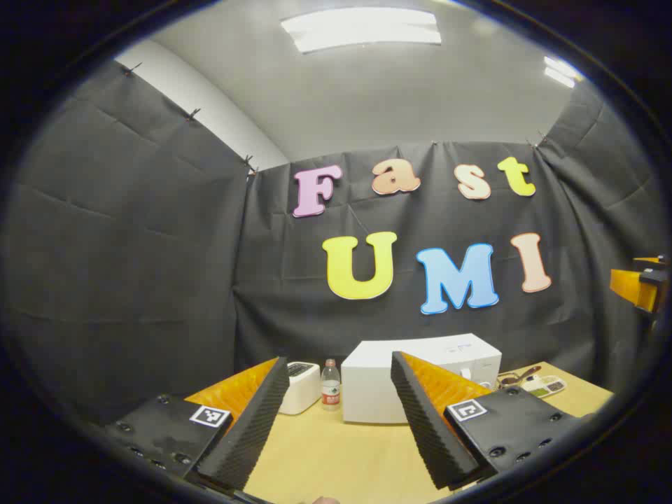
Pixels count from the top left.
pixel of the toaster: (x=299, y=387)
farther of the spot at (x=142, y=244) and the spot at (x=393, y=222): the spot at (x=393, y=222)
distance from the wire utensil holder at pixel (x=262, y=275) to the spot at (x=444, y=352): can't see any wire utensil holder
